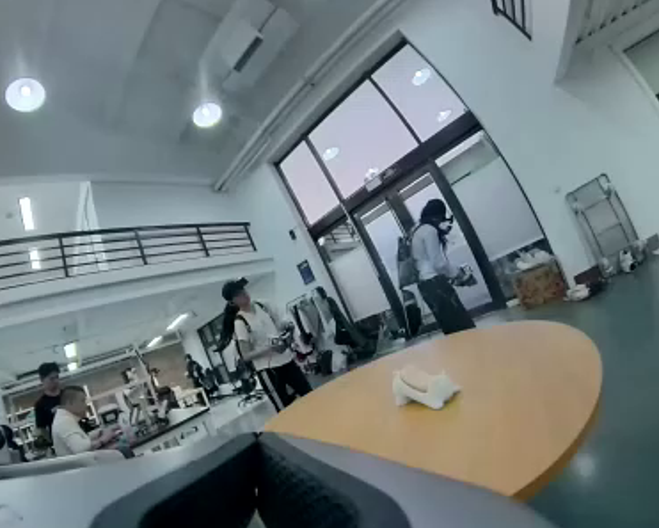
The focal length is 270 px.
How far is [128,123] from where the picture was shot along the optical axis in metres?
3.197

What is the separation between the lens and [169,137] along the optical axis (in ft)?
12.885

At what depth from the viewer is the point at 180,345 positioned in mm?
4767

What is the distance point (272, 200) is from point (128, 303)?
291.1cm

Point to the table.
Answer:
(514, 397)

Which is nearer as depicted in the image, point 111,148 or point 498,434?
point 498,434

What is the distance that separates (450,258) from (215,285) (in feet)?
11.403

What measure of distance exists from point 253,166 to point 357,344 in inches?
141.85

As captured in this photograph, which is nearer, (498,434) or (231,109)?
(498,434)

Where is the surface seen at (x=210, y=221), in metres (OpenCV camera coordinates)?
(-2.032, -0.793, 4.368)

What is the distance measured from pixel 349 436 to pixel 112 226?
4.090 metres

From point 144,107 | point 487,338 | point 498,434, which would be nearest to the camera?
point 498,434

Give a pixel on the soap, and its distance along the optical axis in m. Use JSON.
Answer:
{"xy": [423, 386], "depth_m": 0.564}

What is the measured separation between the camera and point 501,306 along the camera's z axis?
328.3cm

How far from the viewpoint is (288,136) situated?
4312 mm

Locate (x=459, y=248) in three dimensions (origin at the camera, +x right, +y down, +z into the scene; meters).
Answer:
(1.701, -0.232, 3.537)

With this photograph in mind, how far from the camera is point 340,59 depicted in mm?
3639

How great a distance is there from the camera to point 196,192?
4.430 meters

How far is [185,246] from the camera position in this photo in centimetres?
380.4
